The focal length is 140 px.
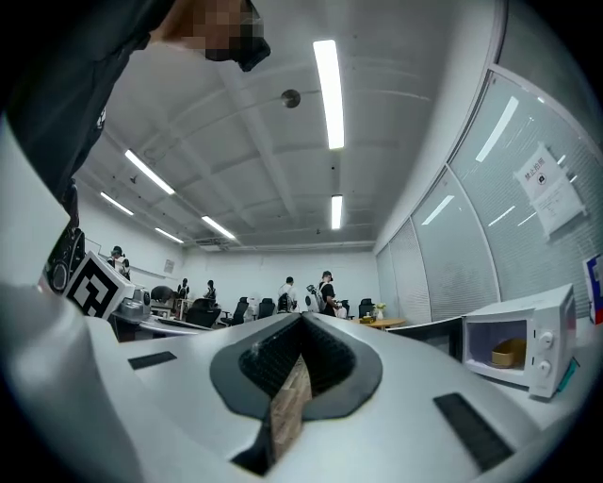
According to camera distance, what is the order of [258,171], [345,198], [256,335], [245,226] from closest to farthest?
[256,335] → [258,171] → [345,198] → [245,226]

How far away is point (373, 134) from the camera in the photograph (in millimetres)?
1909

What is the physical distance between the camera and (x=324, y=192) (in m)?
3.421

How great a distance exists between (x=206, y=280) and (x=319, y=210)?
187.79 inches

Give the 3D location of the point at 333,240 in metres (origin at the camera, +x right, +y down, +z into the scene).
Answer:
(0.953, -0.085, 4.331)

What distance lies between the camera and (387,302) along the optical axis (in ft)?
9.429

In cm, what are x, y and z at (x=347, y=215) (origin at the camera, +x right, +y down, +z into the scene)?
(130.7, -79.1, 399.5)

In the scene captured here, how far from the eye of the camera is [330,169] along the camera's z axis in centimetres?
277.6

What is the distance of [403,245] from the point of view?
2.226 meters

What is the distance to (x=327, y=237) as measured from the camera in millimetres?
4407

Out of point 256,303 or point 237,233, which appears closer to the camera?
point 256,303

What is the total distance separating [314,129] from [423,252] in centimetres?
254.7

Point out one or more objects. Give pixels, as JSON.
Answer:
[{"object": "microwave", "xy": [528, 341]}, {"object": "container", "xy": [509, 352]}]

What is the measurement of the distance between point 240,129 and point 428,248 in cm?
343.1

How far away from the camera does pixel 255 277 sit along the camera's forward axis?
14.530ft

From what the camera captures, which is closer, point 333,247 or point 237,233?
point 333,247

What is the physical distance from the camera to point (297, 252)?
4.499m

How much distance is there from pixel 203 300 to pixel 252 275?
3.059 metres
